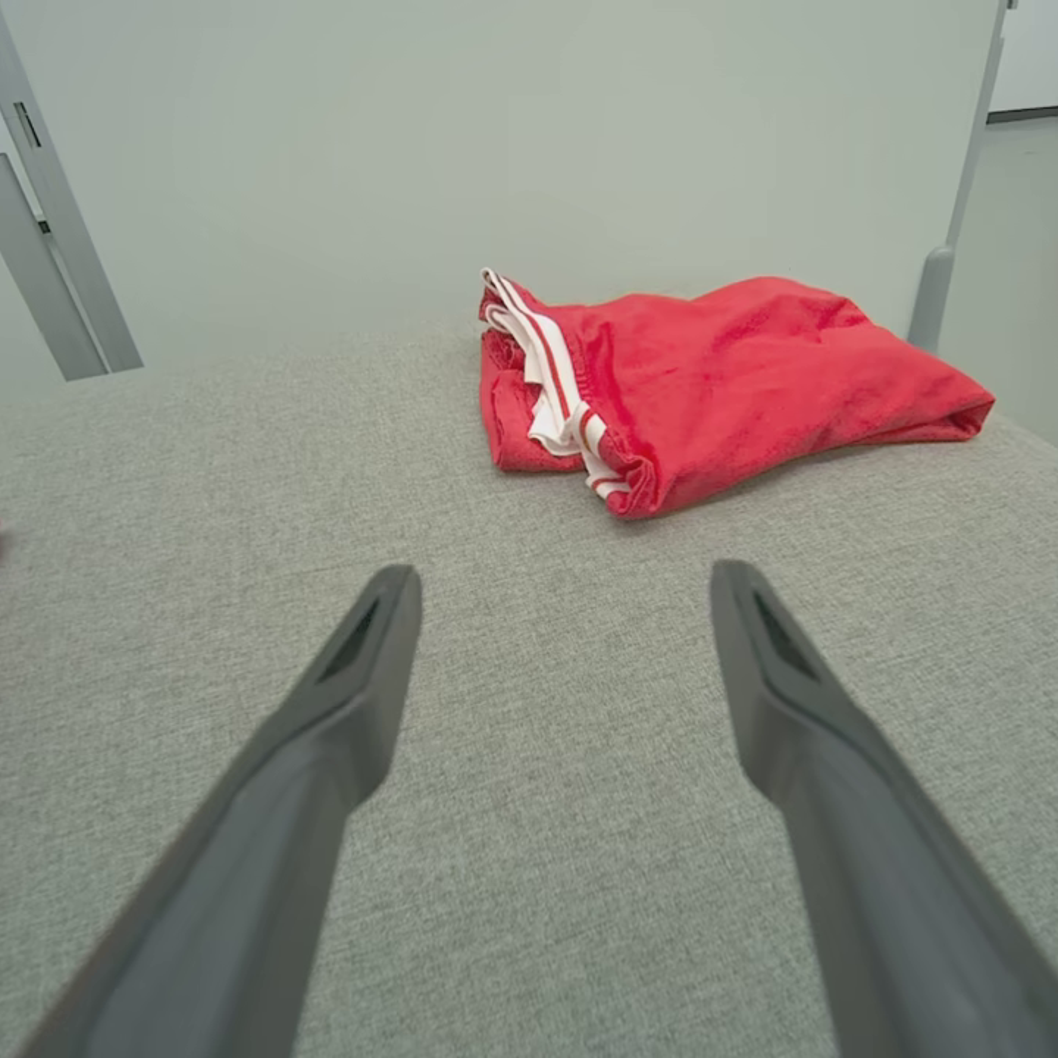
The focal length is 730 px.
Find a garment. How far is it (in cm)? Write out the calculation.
Location: (664, 394)
Edges: (481, 391), (989, 406)
Span in the image = √((989 − 481)² + (406 − 391)²) = 508 px
Actual span ≈ 23.1 cm
Depth = focal length × actual span ÷ span in the image = 730 × 23.1 ÷ 508 = 33.2 cm
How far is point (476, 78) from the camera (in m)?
0.676
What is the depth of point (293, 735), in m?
0.079
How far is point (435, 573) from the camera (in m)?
0.261
